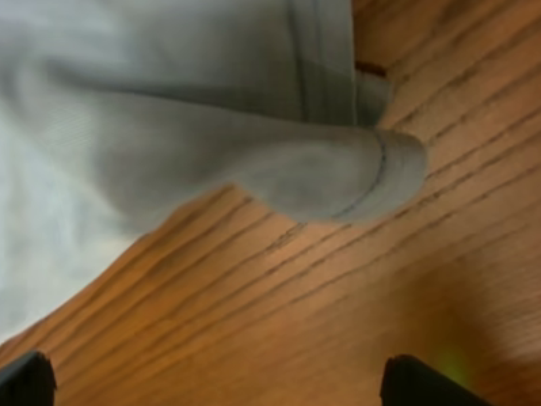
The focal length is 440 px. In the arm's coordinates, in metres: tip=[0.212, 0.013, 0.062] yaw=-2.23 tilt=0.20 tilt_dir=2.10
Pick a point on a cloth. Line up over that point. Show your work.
Cloth: at (23, 106)
Going straight down, the gripper lands at: (234, 190)
Error right in the image ≈ -0.070 m
Error up in the image ≈ 0.030 m
Image right, in the arm's axes = (cos(yaw), sin(yaw)) = (cos(-2.23), sin(-2.23)) = (-0.612, -0.790)
Image up, in the arm's axes = (-sin(yaw), cos(yaw)) = (0.790, -0.612)
Move = error right * image right + error up * image up = -0.070 * (-0.612, -0.790) + 0.030 * (0.790, -0.612) = (0.067, 0.037) m
New position = tip + move = (0.212, 0.013) + (0.067, 0.037) = (0.279, 0.050) m
Distance to move = sqrt(0.067^2 + 0.037^2) = 0.077 m
Already lined up (within 0.02 m)? 0.077 >= 0.02, so no
